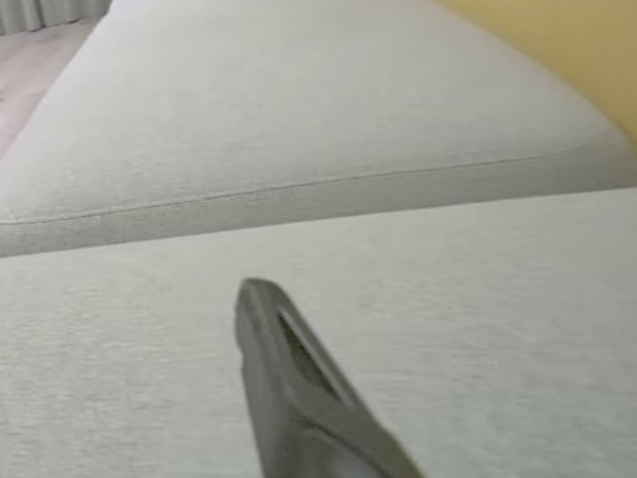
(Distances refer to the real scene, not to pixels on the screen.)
Going straight from pixel [621, 464] to pixel [5, 60] covers 306.5 cm.
Going straight from pixel [286, 188] to pixel [104, 265] covers 21.9 cm.
Going straight from pixel [149, 274] to pixel [110, 312] covers 4.3 cm.
Of the two, pixel [104, 265] and pixel [5, 60], the one nearest the camera is pixel [104, 265].
The picture puts pixel [43, 22] at a depth of 344.7 cm.
Pixel [286, 188] sits 58.5 cm from the camera.
Pixel [621, 464] sits 25.2 cm from the camera.
Pixel [110, 312] is at a depth of 34.1 cm.
